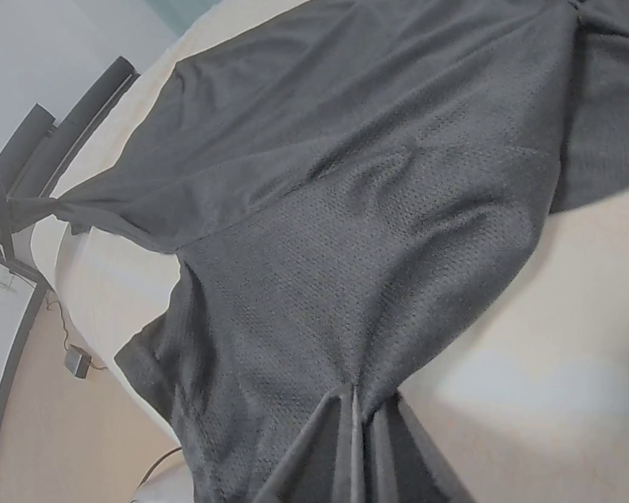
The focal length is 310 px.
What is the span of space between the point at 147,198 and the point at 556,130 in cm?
26.7

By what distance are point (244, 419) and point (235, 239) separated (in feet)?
0.27

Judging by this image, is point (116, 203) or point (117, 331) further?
point (116, 203)

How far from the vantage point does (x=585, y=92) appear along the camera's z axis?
0.10 m

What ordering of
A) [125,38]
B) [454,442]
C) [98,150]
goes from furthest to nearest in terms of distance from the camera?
[125,38] > [98,150] > [454,442]

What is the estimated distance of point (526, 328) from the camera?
7.8 centimetres

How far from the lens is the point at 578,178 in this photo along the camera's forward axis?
9.6 centimetres

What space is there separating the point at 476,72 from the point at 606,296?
0.358ft

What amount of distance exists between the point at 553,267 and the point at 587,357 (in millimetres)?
29

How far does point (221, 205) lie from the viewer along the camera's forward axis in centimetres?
19.2

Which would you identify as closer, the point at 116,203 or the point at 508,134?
the point at 508,134

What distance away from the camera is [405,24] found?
173mm

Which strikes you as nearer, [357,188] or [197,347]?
[357,188]

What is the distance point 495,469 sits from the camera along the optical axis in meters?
0.07

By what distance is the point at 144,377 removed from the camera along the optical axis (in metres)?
0.14

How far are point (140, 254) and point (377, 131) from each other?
19.6 cm

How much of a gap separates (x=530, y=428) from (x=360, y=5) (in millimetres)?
296

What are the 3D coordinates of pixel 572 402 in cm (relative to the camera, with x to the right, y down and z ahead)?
(6.6, 4.2, 6.2)

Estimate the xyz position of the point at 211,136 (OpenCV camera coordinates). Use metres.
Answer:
(-0.085, -0.091, 0.244)

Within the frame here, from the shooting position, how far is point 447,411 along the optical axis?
3.21 inches

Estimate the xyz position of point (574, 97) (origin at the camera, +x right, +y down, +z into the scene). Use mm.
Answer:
(111, -65, 99)

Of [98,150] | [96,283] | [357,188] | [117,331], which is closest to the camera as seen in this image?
[357,188]

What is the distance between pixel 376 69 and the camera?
0.17 metres
